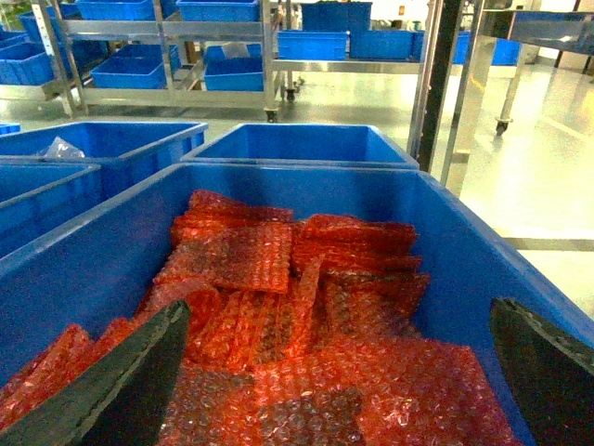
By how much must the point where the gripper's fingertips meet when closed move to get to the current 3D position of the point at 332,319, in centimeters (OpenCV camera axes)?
(2.0, 6.3, 26.5)

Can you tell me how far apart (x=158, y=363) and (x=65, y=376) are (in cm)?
22.5

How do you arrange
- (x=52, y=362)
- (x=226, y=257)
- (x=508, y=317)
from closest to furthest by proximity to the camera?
(x=508, y=317), (x=52, y=362), (x=226, y=257)

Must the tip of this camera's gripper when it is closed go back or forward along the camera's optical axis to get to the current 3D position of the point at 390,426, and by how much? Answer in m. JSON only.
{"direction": "forward", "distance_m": 0.122}

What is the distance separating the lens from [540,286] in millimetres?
228

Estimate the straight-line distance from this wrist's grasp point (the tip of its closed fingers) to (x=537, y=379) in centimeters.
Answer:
4.8

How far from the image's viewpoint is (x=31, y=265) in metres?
0.251

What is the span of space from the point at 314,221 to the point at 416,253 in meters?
0.131

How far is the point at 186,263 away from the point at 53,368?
17.0 cm

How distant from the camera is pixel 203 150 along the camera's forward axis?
2.050ft

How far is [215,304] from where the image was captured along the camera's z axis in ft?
1.082

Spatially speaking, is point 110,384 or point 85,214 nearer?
point 110,384

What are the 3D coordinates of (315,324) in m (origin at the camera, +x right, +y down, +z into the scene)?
(0.011, 0.090, 0.363)

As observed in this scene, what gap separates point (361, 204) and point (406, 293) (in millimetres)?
171

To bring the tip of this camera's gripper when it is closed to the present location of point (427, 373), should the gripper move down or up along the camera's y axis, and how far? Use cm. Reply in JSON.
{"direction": "down", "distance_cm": 7.5}

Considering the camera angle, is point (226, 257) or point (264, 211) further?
point (264, 211)

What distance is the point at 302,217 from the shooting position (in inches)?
21.74

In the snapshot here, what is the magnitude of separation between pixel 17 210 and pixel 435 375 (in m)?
0.416

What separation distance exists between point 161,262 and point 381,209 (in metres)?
0.308

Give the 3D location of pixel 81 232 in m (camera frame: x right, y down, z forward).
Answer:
(-0.179, 0.000, 0.299)

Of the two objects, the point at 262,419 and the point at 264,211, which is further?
the point at 264,211

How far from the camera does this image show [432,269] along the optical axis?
0.399 m

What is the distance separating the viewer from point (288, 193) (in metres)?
0.539

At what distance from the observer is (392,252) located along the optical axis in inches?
17.62

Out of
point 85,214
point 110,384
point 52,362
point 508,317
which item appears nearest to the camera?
point 110,384

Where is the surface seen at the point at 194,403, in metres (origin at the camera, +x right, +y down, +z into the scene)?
(-0.069, 0.109, 0.235)

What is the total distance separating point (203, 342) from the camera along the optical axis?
0.293 metres
